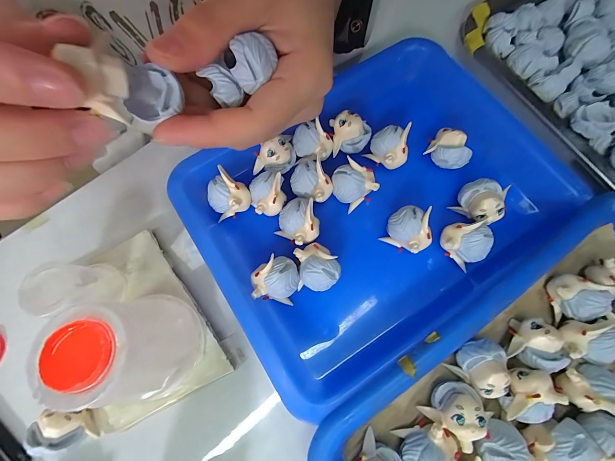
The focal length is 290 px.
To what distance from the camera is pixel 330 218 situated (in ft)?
0.66

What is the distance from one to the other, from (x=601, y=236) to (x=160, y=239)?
288 mm

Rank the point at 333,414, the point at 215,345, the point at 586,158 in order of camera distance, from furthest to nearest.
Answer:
the point at 586,158, the point at 215,345, the point at 333,414

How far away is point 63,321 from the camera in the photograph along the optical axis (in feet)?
0.40

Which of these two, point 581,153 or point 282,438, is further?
point 581,153

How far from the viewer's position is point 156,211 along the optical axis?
20.6cm

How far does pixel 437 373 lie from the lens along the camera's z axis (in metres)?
0.17

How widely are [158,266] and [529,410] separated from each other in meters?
0.22

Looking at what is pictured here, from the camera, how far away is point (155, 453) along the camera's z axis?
166mm

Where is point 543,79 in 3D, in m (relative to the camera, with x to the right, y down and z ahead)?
(0.171, -0.109, 0.213)

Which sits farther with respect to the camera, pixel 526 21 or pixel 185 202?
pixel 526 21

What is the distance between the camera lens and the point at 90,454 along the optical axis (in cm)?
16.7

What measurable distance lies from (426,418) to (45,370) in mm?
177

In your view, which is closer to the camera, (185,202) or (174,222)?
(185,202)

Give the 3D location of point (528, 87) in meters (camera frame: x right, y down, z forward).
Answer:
(0.161, -0.104, 0.214)

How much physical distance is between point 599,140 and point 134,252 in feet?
1.04

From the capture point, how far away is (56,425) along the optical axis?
0.494 feet

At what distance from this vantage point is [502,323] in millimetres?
179

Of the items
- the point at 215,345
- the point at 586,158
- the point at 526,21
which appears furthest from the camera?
the point at 526,21

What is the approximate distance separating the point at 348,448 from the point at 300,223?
125mm

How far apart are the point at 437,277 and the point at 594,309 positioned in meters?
0.08

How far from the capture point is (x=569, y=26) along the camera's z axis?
0.23 meters

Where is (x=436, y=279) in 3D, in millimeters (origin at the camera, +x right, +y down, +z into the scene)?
(83, 32, 189)
